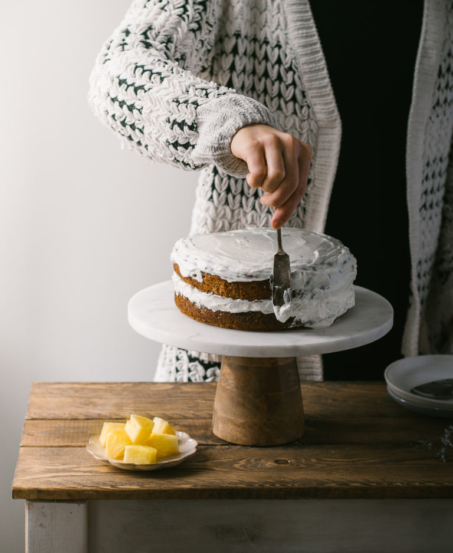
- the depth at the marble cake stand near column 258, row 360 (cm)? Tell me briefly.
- Around 104.0 cm.
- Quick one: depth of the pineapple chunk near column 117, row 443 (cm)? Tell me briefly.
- The pineapple chunk near column 117, row 443 sits about 98.9 cm away.
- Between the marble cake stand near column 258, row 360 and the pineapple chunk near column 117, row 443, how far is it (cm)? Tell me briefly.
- ~18.2 cm
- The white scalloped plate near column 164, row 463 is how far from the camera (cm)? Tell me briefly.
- Depth: 97.6 cm.
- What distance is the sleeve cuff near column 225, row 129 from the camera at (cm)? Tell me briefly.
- 94.5 cm from the camera.
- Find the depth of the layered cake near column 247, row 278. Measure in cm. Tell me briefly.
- That's 99.9 cm.
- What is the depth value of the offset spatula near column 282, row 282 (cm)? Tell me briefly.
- I'd estimate 99.0 cm.
